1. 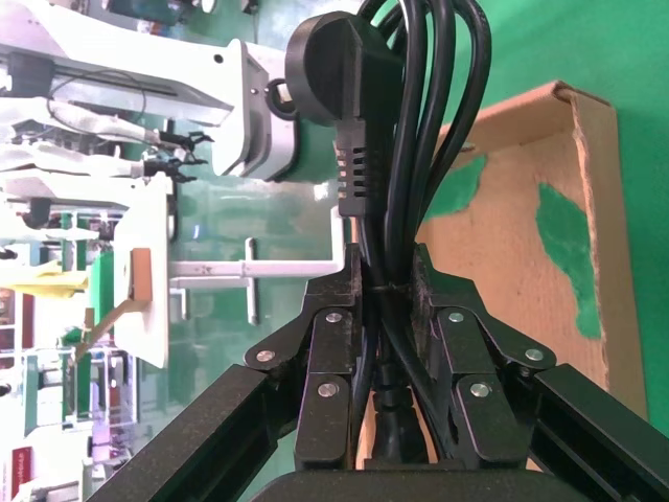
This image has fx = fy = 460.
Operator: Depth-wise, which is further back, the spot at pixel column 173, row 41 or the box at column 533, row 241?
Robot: the spot at pixel column 173, row 41
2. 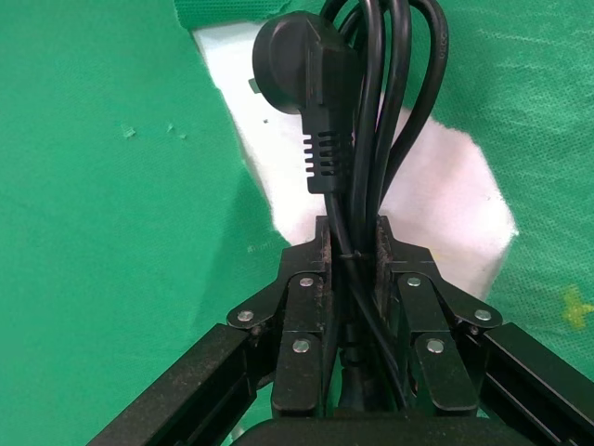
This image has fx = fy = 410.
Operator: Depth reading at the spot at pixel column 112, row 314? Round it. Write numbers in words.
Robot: twenty-two centimetres
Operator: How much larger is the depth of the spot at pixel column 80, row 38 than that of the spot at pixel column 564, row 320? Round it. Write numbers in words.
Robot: six centimetres
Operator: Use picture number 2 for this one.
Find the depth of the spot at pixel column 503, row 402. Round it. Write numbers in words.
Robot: nine centimetres
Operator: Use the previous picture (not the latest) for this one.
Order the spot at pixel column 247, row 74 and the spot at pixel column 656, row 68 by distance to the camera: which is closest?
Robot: the spot at pixel column 656, row 68
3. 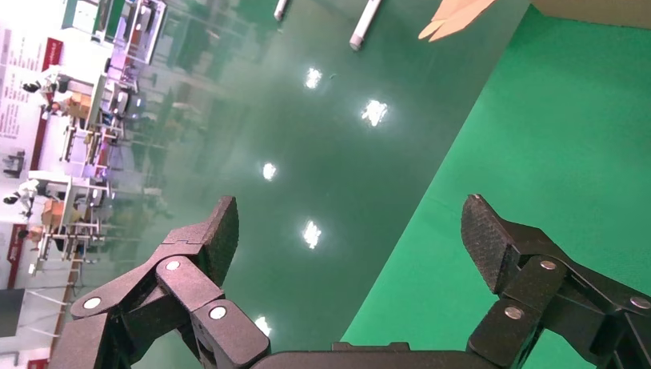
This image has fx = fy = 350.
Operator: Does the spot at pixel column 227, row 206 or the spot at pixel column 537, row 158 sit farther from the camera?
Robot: the spot at pixel column 537, row 158
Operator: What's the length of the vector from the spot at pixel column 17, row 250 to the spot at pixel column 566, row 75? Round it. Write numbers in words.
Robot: six hundred seven centimetres
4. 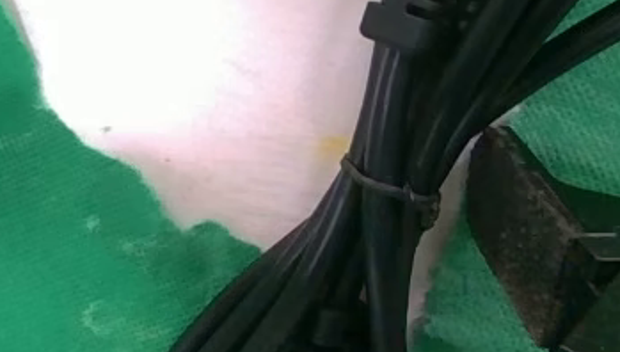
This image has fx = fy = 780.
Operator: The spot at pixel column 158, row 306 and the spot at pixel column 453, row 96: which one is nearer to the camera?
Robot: the spot at pixel column 453, row 96
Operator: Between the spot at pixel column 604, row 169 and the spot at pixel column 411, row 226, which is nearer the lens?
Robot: the spot at pixel column 411, row 226
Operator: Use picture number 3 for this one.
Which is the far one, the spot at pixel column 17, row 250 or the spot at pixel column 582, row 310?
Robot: the spot at pixel column 17, row 250
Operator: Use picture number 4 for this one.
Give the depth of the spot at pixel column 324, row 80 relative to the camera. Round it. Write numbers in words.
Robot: fifteen centimetres
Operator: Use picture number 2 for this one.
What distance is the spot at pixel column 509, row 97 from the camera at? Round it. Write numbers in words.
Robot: fifteen centimetres
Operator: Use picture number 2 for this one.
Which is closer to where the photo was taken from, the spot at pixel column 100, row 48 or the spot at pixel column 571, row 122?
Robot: the spot at pixel column 571, row 122
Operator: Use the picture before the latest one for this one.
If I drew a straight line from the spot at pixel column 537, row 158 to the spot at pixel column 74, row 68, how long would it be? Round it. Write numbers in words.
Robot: five hundred twenty-six centimetres
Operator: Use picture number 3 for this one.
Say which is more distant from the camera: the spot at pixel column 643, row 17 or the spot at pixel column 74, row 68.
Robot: the spot at pixel column 74, row 68
